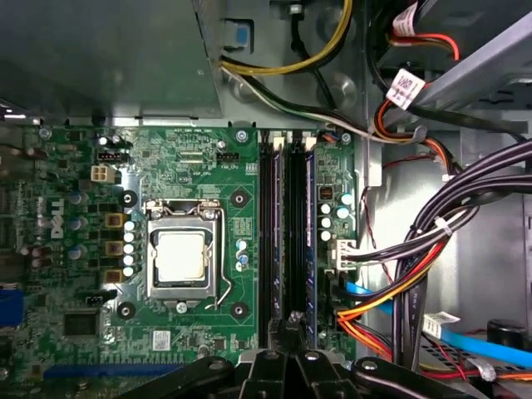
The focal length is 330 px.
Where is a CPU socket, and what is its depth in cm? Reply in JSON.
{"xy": [185, 243], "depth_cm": 21.6}
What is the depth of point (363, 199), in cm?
23.6
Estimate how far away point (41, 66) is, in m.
0.15
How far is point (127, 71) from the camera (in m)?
0.16
